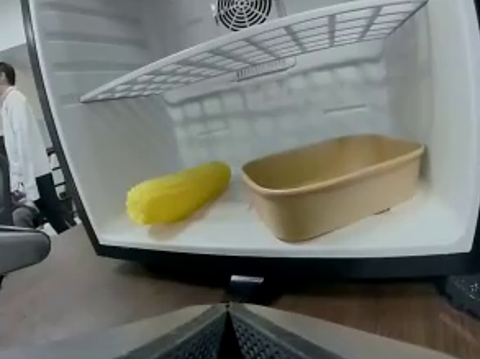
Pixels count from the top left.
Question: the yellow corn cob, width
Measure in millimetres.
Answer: 51

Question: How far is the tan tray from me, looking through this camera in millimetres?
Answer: 168

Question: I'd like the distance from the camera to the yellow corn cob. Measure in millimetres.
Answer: 262

